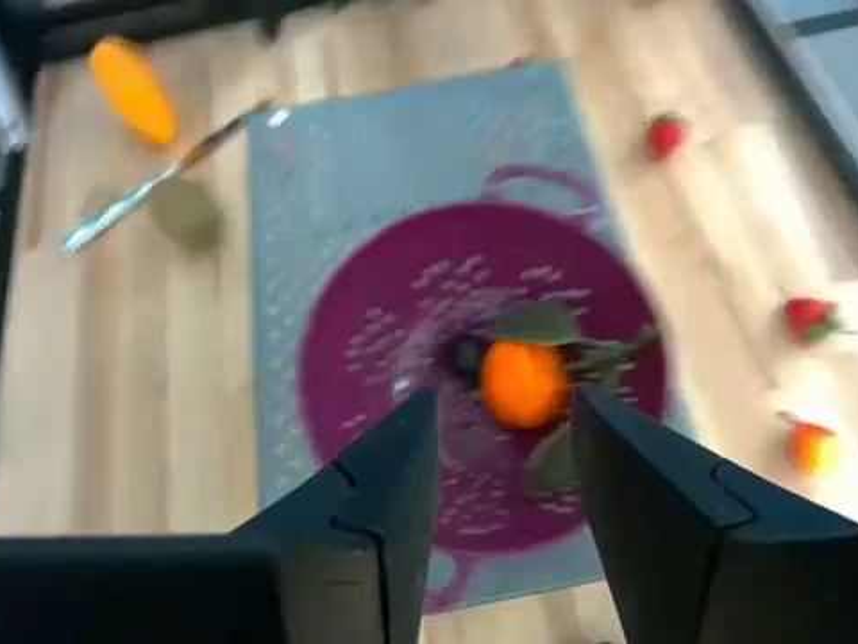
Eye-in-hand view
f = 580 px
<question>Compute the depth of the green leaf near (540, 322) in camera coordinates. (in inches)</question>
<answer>Estimated at 10.7 in.</answer>
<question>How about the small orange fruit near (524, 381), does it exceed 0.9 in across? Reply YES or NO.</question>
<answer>YES</answer>
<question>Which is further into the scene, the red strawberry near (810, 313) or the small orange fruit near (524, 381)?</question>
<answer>It's the red strawberry.</answer>
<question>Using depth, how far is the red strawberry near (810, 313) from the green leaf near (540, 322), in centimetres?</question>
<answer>About 26.6 cm, straight-line.</answer>
